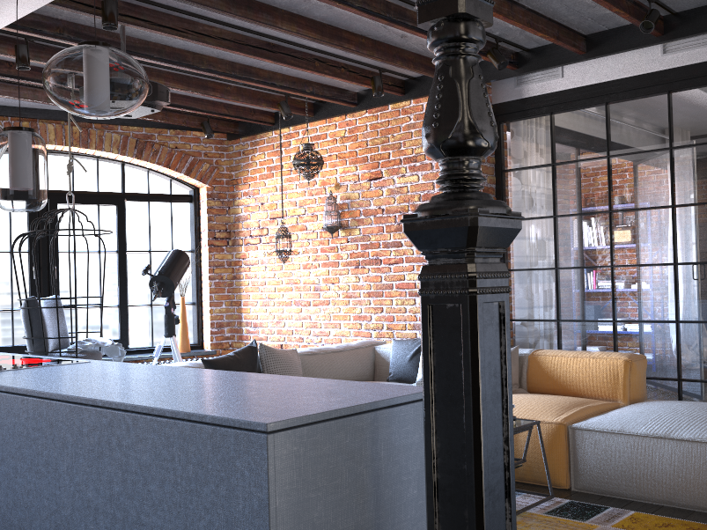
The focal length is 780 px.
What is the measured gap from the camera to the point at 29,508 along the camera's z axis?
233cm

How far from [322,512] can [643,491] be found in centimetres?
262

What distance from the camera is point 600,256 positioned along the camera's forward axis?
5.34 m

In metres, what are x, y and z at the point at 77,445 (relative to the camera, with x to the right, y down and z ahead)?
(-0.75, 0.49, 2.14)

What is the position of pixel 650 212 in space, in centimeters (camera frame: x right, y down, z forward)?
(196, -35, 511)

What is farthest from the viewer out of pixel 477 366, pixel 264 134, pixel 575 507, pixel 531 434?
pixel 264 134

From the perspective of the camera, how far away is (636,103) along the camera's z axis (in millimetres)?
5170

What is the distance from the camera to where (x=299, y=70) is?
5.87 m

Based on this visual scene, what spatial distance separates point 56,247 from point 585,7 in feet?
16.5

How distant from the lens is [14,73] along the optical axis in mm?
5489

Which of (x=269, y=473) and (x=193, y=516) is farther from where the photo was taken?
(x=193, y=516)

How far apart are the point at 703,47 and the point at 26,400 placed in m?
4.40

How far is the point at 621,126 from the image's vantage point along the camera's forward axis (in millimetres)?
5241

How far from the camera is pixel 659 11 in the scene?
4.71 m

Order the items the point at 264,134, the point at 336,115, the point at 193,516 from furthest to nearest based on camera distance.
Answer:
the point at 264,134 → the point at 336,115 → the point at 193,516

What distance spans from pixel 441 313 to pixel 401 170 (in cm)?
470

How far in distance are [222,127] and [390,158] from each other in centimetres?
193

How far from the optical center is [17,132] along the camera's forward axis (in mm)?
3159

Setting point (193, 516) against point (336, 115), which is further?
point (336, 115)

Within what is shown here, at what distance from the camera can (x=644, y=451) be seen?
12.4 ft

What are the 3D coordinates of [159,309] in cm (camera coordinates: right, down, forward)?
(-1083, 249, 4406)

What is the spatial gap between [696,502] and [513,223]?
2620 mm

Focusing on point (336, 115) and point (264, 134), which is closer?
point (336, 115)
